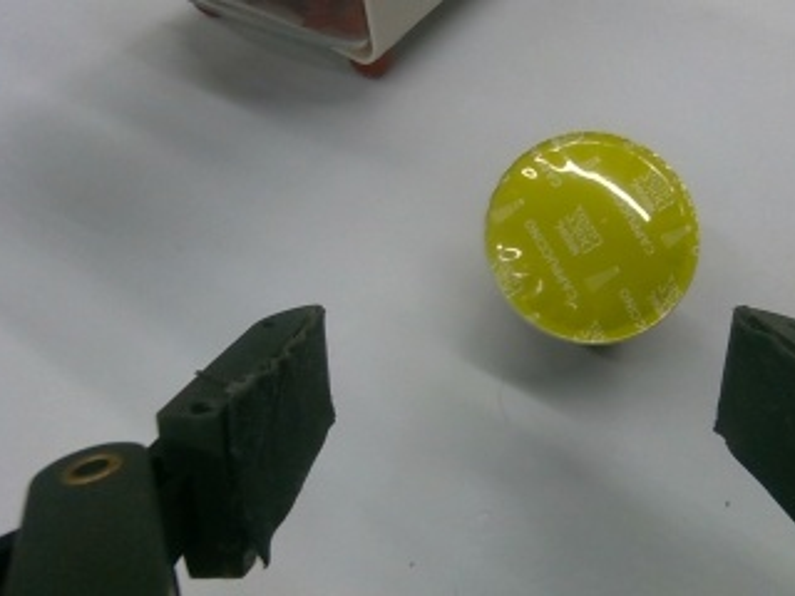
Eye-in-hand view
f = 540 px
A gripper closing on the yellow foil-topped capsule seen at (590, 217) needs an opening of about 5.2 centimetres.
